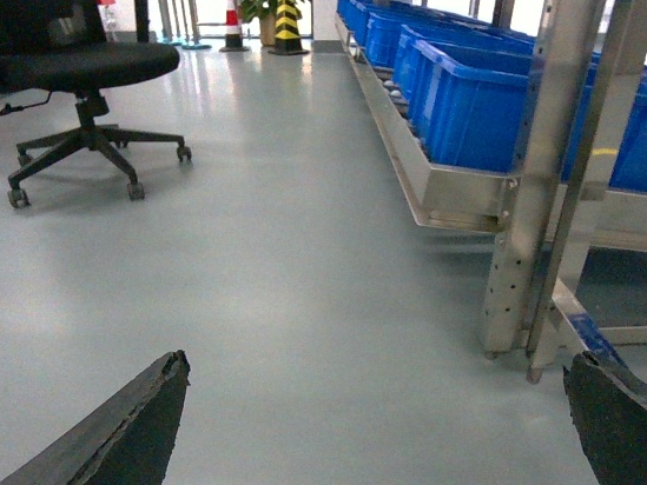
The point at (186,147) and the point at (456,398): which of them is farther from the lens? Reply in plain English.
Looks like the point at (186,147).
Tell me how much more distant the point at (516,256) is than the point at (134,456). (Unit: cm) A rough figure will do. Reply in plain English.
About 70 cm.
depth of the point at (414,196)
(Unit: cm) A rough figure will do. Reply in plain English.
Its depth is about 89 cm.
Any idea how far the point at (456,398) is from the point at (414,196) in cm? A rough figure will do. Reply in plain English.
Around 38 cm, point to point.
What depth would a depth sensor at the camera report for the point at (605,107) in cm? A rough figure will do. Reply in plain English.
I'd say 61 cm.
I'm checking: the point at (573,212) further than 40 cm from the camera?
yes
